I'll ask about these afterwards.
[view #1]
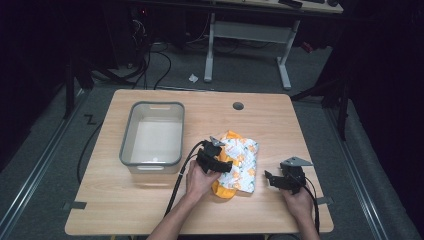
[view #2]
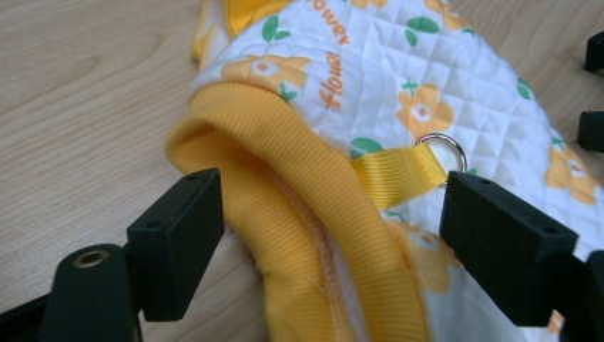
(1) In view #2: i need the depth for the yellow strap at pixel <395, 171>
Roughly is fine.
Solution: I'd say 0.11 m.
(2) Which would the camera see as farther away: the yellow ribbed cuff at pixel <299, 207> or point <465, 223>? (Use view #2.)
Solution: I'd go with the yellow ribbed cuff at pixel <299, 207>.
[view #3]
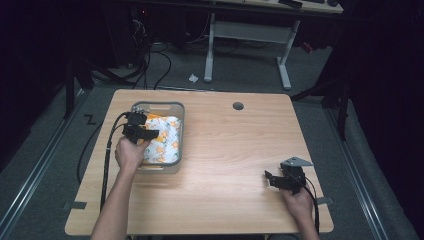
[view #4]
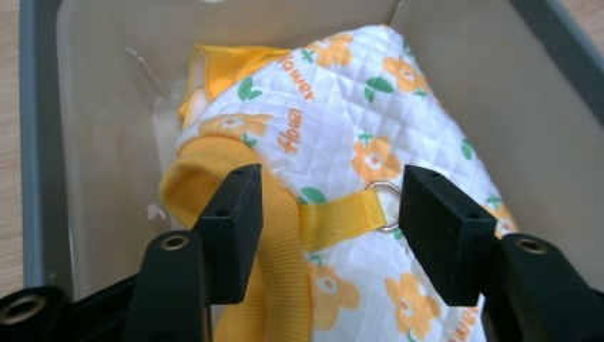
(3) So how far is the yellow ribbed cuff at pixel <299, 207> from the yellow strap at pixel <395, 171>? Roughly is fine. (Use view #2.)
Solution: They're about 0.04 m apart.
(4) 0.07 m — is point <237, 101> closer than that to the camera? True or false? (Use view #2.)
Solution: false
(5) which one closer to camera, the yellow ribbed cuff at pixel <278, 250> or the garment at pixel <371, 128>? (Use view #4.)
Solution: The yellow ribbed cuff is nearer.
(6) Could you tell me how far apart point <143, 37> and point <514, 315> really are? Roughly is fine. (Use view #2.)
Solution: They're about 0.19 m apart.
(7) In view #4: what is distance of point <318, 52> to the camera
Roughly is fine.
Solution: Its depth is about 0.16 m.
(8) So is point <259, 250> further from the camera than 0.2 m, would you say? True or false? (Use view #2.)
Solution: false
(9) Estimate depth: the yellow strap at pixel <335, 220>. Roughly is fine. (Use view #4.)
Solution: About 0.13 m from the camera.
